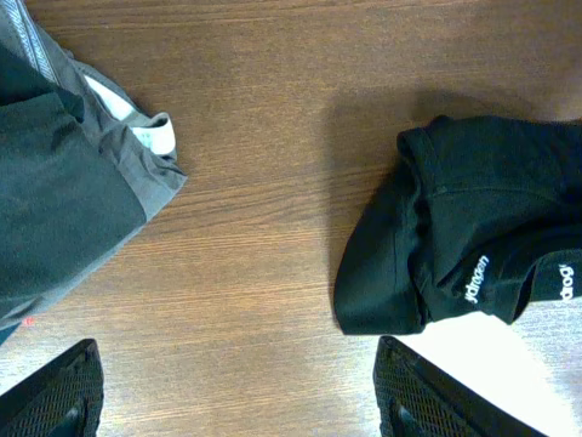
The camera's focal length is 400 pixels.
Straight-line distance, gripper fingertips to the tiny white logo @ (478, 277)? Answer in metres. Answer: 0.280
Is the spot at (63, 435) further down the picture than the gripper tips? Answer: yes
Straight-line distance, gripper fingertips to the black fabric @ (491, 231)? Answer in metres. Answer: 0.275
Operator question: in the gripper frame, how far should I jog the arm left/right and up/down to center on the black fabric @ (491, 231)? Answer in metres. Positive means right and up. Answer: [0.189, -0.065]
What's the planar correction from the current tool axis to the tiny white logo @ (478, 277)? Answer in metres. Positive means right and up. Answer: [0.185, -0.102]
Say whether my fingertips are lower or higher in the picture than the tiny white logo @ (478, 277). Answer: lower
